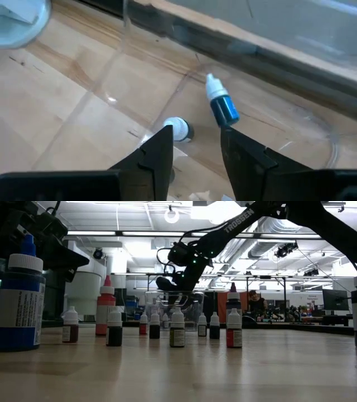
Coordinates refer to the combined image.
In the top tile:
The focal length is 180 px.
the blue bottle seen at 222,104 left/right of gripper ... Right
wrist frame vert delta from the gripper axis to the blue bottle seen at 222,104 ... 2 millimeters up
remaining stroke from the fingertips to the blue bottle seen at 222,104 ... 39 millimeters
